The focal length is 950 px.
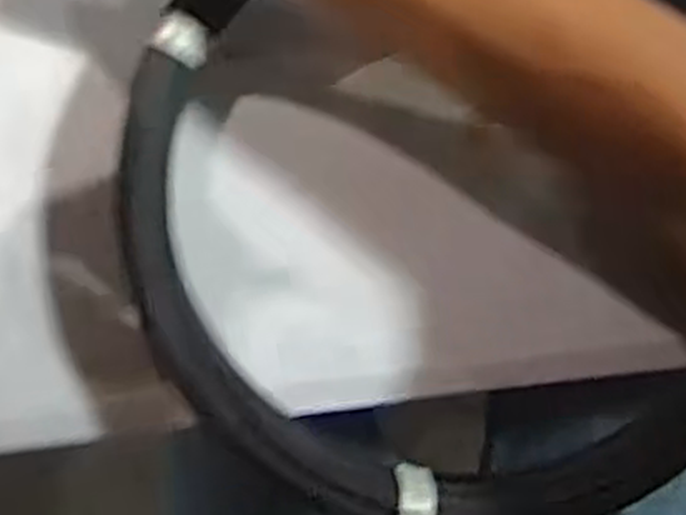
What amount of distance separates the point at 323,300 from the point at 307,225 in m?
0.03

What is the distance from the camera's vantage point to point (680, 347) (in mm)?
382

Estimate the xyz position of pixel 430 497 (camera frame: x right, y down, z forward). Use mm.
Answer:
(33, 89, 358)

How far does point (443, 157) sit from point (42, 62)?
0.18m

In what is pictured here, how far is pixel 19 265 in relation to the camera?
1.360 ft

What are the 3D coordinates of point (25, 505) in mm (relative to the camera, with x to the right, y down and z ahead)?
(-345, 271, 1099)

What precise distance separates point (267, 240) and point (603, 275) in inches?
5.75

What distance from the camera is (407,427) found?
858 millimetres

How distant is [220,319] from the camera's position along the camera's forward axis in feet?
1.32

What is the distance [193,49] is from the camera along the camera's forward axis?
15.11 inches

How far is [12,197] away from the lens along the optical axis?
41.9cm

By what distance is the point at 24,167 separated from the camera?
0.42 m

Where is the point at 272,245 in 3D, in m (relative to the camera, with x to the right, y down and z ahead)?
(-0.029, -0.005, 0.407)

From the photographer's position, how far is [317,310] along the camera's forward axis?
1.324ft

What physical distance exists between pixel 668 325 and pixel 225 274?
186mm

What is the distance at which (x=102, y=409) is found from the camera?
1.319ft

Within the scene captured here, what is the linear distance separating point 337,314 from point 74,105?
143mm
